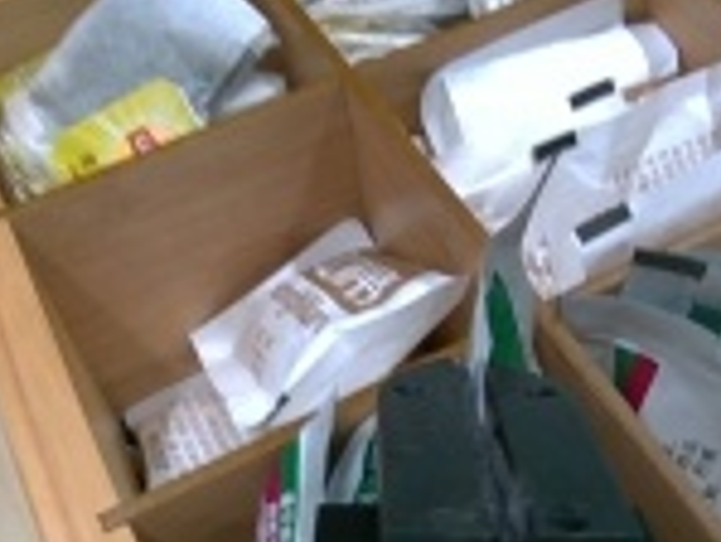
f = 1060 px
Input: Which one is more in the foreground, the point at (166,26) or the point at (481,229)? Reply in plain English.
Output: Comparing the point at (166,26) and the point at (481,229), the smaller distance from the camera belongs to the point at (481,229).
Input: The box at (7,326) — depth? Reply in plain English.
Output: The depth of the box at (7,326) is 17.1 centimetres.
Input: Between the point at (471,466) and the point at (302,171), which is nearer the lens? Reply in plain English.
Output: Weighing the point at (302,171) against the point at (471,466) for camera distance, the nearer is the point at (471,466).
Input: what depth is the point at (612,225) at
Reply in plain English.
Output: In camera coordinates, the point at (612,225) has a depth of 16.9 centimetres.
